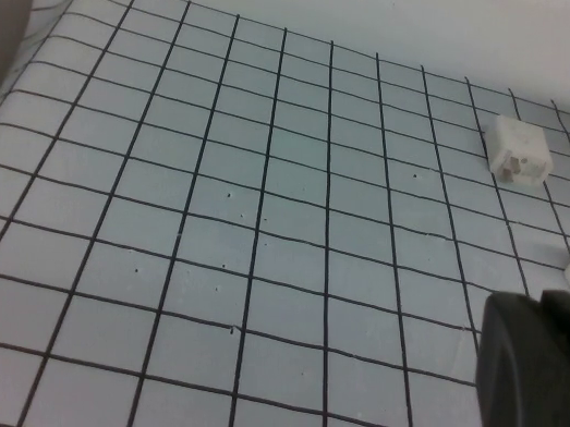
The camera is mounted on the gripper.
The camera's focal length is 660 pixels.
width of the white block seen at (517, 146): 2.3 inches
the white block seen at (517, 146) distance from lens: 22.8 inches
